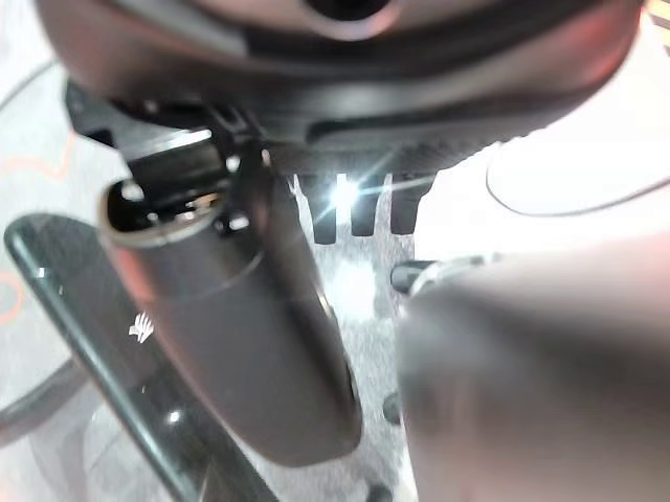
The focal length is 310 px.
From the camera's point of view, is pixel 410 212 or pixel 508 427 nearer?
pixel 508 427

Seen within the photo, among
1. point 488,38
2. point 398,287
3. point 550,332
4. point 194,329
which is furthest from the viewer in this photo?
point 398,287

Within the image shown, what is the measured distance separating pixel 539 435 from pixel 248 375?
69mm

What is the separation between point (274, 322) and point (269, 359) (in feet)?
0.03

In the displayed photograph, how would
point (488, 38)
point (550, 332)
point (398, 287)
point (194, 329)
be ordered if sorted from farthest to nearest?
1. point (398, 287)
2. point (550, 332)
3. point (194, 329)
4. point (488, 38)

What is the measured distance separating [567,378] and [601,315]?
27 millimetres

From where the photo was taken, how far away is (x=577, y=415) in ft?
0.23

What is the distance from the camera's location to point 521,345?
0.10 metres

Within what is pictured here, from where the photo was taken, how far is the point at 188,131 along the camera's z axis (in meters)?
0.05

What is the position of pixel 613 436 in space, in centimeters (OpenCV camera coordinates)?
(5.7, 3.6, 6.1)

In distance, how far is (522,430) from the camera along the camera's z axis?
7.6cm

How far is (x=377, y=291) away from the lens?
1.968 ft

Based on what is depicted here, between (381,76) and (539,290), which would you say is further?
(539,290)

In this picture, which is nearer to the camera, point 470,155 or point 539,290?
point 470,155

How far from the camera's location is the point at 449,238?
574 mm

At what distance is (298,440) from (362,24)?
0.310ft

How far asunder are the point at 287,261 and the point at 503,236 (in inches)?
23.32

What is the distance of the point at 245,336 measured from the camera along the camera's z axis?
0.06m

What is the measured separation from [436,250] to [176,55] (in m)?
0.58

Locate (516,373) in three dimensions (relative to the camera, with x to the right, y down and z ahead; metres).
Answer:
(0.053, 0.032, 0.088)

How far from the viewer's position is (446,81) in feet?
0.14

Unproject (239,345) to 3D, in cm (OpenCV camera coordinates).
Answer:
(-1.9, 1.8, 6.4)

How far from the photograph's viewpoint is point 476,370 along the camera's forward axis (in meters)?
0.10
